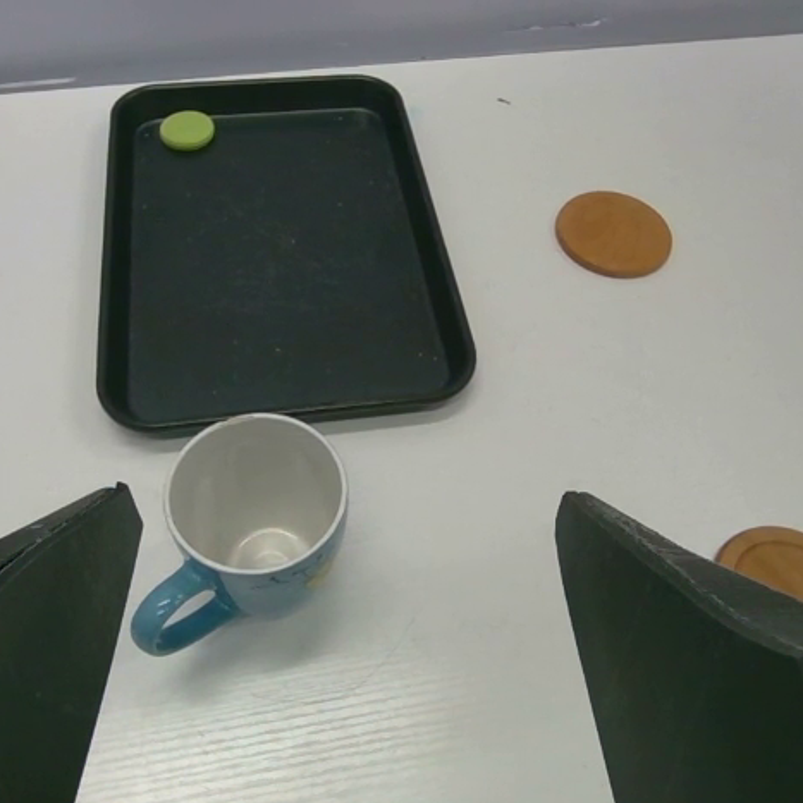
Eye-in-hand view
- How far should the jaws open to grab the cup @ (x=258, y=482) in centimeters? Leave out the unit.
= 7.6
- Which is more close to camera, the black tray @ (x=284, y=310) or the cup @ (x=258, y=482)?
= cup
